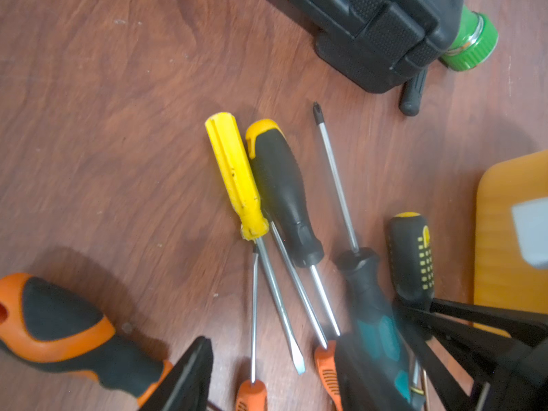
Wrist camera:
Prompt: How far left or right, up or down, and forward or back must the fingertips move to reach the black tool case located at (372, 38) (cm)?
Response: 6.0 cm to the right, 11.3 cm up and 11.0 cm forward to get there.

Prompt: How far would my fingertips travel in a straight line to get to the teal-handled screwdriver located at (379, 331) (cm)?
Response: 9.1 cm in a straight line.

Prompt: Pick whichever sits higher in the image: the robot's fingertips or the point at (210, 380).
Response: In the image, the robot's fingertips appear higher than the point at (210, 380).

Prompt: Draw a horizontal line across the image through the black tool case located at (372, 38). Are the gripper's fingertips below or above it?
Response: The gripper's fingertips appear below the black tool case located at (372, 38) in the image.

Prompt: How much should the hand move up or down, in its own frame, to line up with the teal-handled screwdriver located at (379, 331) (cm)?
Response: For the arm to point straight at the teal-handled screwdriver located at (379, 331), its up/down shift in the tool frame is 4.7 cm down.

